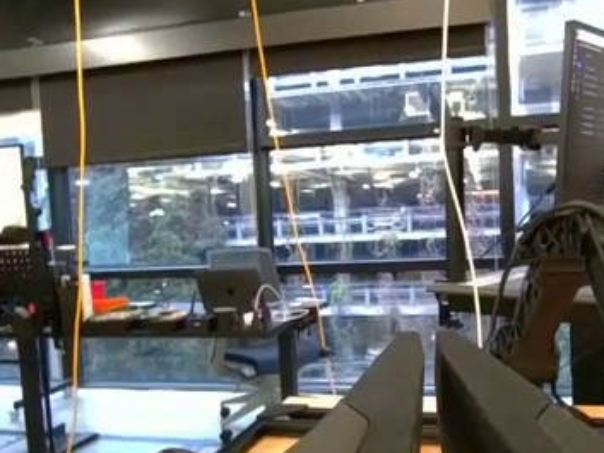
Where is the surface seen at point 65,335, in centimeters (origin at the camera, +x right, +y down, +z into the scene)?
(-91.3, 43.2, 226.9)

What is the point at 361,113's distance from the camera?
3176 millimetres

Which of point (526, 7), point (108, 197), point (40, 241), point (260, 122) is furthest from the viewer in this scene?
point (108, 197)

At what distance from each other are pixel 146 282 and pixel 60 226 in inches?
24.72

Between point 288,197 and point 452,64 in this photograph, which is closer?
point 452,64

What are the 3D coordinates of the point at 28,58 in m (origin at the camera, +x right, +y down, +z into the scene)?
(-1.633, -1.006, 3.620)

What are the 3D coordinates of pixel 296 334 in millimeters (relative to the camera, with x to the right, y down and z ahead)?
(-16, 452, 2320)

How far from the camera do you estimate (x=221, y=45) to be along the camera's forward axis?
10.707 feet

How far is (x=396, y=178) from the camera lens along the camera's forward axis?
3.200 metres

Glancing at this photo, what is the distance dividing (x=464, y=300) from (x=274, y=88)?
2.389 meters

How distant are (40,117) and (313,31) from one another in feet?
5.899

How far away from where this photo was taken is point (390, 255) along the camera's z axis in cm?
322.3

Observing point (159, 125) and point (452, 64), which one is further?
point (159, 125)

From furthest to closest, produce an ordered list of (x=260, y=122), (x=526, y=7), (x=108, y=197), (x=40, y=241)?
(x=108, y=197) → (x=260, y=122) → (x=526, y=7) → (x=40, y=241)

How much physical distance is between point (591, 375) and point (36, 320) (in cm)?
200.1

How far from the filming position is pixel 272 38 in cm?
316.8

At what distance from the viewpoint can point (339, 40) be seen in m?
3.148

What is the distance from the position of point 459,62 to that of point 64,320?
225.9cm

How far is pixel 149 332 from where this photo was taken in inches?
84.96

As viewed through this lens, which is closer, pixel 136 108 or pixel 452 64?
pixel 452 64

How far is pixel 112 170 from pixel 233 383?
157.9 centimetres

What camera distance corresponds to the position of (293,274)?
338.9cm

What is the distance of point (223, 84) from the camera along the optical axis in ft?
10.969
